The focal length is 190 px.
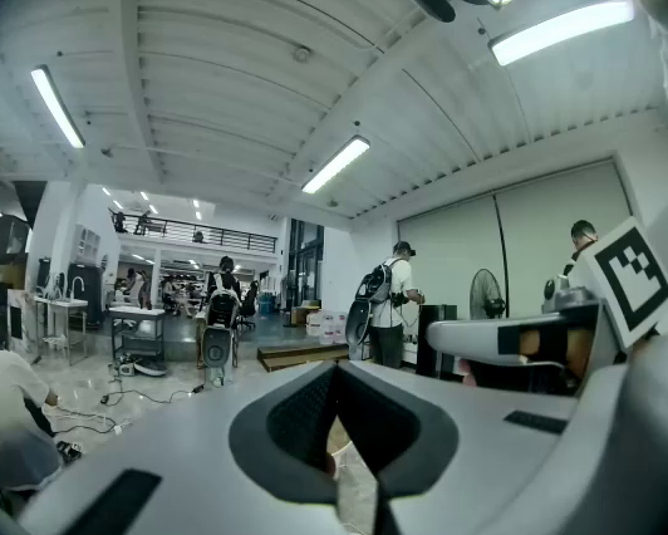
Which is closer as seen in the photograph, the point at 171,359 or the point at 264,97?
the point at 264,97

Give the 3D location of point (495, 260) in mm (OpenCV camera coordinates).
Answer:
(2145, -89, 2083)

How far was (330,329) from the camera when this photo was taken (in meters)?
3.56

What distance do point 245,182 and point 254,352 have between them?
2.81 meters

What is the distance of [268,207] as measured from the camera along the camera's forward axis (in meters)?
3.21

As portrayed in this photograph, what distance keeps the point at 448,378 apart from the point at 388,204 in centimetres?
298.2

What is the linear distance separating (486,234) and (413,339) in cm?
196.0

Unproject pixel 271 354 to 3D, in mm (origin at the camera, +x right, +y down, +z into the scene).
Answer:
(-975, 1382, 2743)

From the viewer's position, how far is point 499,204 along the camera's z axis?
2.02 m

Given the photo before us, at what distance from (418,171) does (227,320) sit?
122.98 inches

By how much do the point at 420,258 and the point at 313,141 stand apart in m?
2.41

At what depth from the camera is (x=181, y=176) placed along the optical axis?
7.664 ft

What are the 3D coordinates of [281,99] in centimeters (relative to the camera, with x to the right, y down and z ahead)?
(-47.5, -155.8, 137.1)

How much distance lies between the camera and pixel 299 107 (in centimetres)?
147.4

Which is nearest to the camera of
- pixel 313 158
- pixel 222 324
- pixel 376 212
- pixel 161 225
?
pixel 222 324

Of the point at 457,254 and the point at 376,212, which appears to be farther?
the point at 376,212

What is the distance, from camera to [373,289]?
180.7cm

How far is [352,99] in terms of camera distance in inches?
54.45

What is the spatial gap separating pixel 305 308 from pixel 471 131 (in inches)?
190.52

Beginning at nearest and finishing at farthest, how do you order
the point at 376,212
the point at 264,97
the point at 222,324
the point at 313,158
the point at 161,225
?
the point at 264,97 → the point at 222,324 → the point at 313,158 → the point at 376,212 → the point at 161,225

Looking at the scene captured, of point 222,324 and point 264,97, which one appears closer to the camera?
point 264,97

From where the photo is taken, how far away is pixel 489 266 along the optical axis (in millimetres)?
2149

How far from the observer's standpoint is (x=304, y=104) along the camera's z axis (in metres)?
1.45
